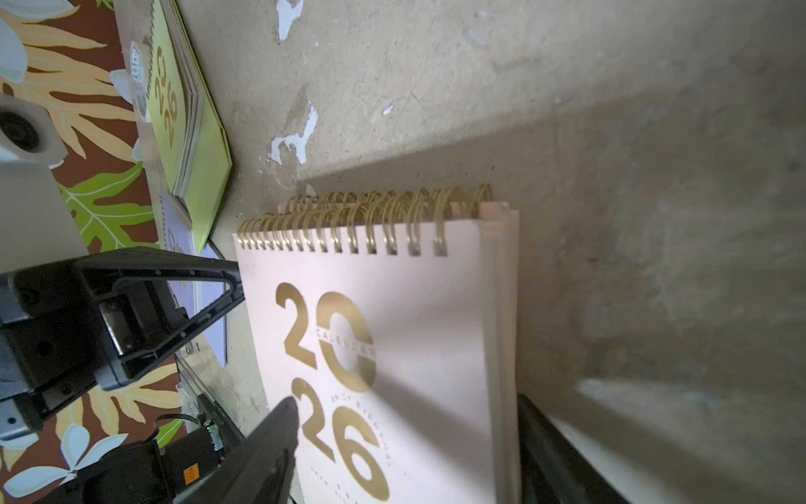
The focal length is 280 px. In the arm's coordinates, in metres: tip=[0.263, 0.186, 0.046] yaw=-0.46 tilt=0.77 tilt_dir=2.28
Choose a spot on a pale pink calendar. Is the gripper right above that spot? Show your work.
Pale pink calendar: at (393, 332)
Spot straight below the gripper: (402, 412)
Error right in the image ≈ 0.001 m
Error up in the image ≈ 0.028 m
Image right, in the arm's axes = (cos(yaw), sin(yaw)) = (cos(-0.46), sin(-0.46)) = (0.896, -0.444)
Image up, in the arm's axes = (-sin(yaw), cos(yaw)) = (0.444, 0.896)
Move = error right * image right + error up * image up = 0.001 * (0.896, -0.444) + 0.028 * (0.444, 0.896) = (0.013, 0.025) m
New position = tip + move = (0.263, 0.186) + (0.013, 0.025) = (0.276, 0.211) m
Length of the move = sqrt(0.013^2 + 0.025^2) = 0.028 m
Lined up (within 0.02 m)? 0.028 >= 0.02, so no
